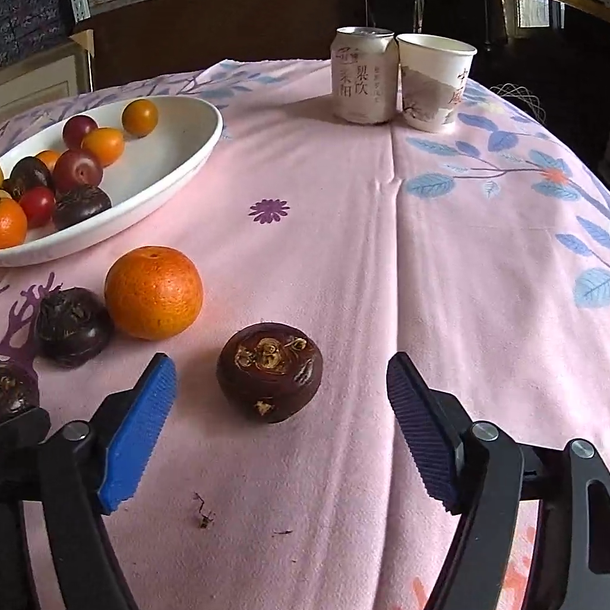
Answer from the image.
Rejecting the object shown lower in the frame, which of the orange at 153,286 or the paper cup at 433,64 would be chosen? the paper cup
A puck slides from the paper cup at 433,64 horizontally toward the right border of the image. Will it go over the image's central vertical line? no
If the orange at 153,286 were shoved to the left across the picture, would it head toward the middle or the edge? the edge
After exchanging the positions of the dark fruit at 268,367 and the paper cup at 433,64, would the camera see the paper cup at 433,64 as the more distant of the two? no
If y grows downward from the top of the photo, does the orange at 153,286 have a smaller y than the paper cup at 433,64? no
Is a small leftward camera yaw a good way to centre the paper cup at 433,64? no
